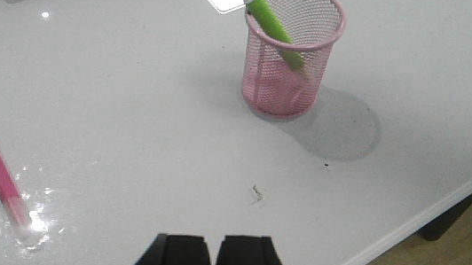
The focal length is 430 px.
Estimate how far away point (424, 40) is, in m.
0.52
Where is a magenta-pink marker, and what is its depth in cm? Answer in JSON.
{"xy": [14, 204], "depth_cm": 38.2}
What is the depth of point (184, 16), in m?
0.53
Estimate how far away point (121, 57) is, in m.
0.49
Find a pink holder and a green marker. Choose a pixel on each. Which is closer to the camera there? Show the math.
Pink holder: pixel (280, 92), depth ≈ 41.6 cm
Green marker: pixel (256, 4), depth ≈ 37.2 cm
Comparison: 37.2 < 41.6
Closer to the camera: green marker
